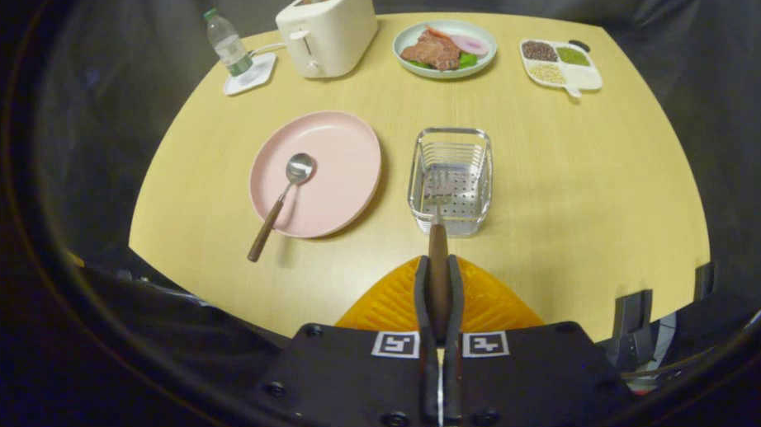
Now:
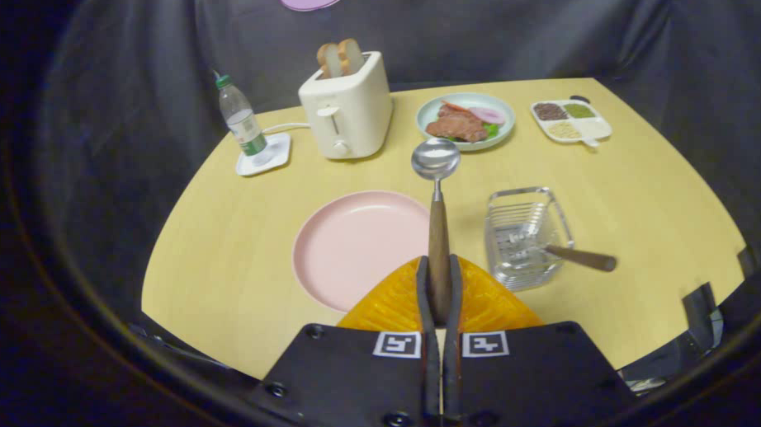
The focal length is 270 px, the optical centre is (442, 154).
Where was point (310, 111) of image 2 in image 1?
[285, 35]
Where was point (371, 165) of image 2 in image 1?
[342, 84]
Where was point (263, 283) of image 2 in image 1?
[227, 199]
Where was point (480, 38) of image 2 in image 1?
out of view
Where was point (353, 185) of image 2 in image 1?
[322, 104]
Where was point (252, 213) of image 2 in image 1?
[229, 134]
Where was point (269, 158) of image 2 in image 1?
[253, 77]
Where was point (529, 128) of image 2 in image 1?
[511, 64]
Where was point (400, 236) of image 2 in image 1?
[349, 158]
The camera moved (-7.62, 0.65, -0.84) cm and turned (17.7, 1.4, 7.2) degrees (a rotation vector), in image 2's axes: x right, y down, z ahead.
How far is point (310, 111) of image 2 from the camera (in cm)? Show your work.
In image 1: (285, 35)
Lens distortion: too large to triangulate
Depth by eye: about 41.8 cm
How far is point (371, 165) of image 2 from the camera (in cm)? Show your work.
In image 1: (342, 84)
Lens distortion: too large to triangulate
Depth by eye: about 48.8 cm
